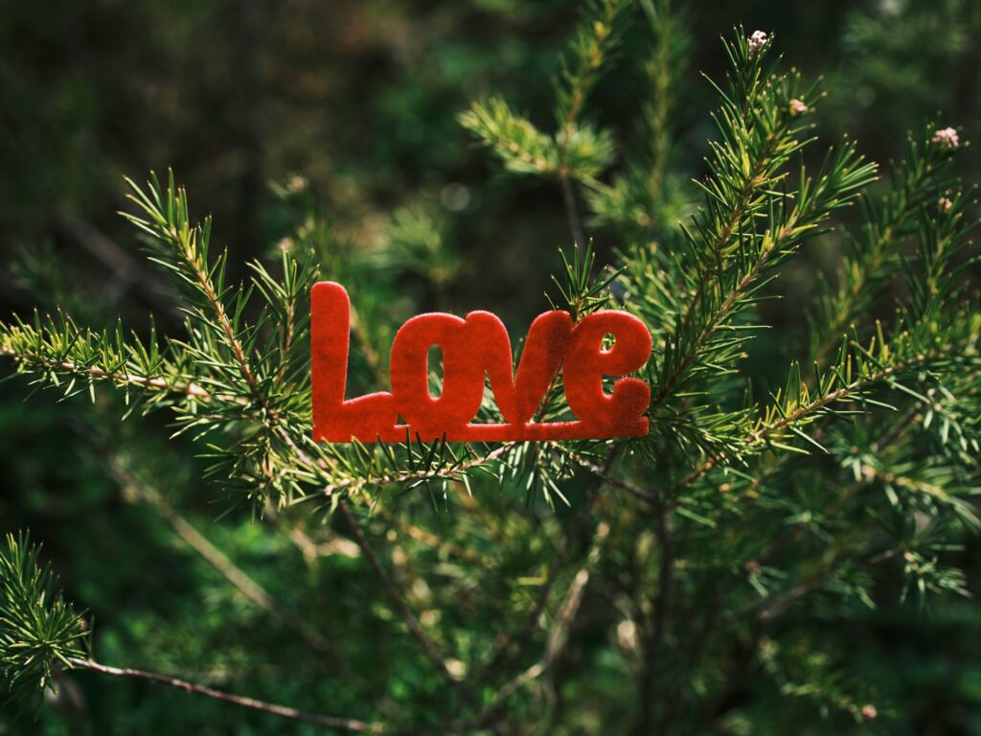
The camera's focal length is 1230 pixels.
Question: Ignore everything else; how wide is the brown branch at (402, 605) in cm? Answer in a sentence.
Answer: The span of the brown branch at (402, 605) from edge to edge is 0.4 cm.

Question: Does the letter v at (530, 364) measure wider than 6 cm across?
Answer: No

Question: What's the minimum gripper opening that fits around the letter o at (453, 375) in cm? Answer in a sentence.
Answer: To grasp the letter o at (453, 375), the gripper must open about 2.6 cm.

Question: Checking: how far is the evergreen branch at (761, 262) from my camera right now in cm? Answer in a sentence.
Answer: The camera sees the evergreen branch at (761, 262) at a depth of 34.6 cm.

